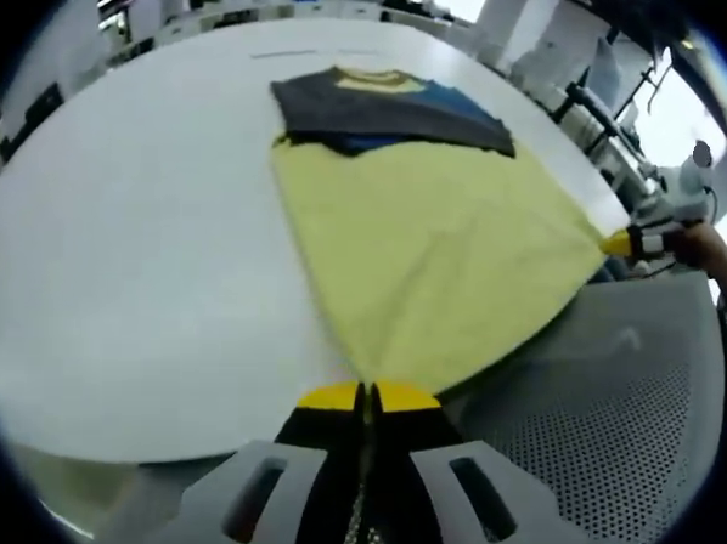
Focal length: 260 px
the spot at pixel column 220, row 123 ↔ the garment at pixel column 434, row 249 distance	26.3 cm
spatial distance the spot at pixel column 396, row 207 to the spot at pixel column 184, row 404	20.6 cm
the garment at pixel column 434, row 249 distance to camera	18.1 cm
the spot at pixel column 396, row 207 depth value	19.8 cm
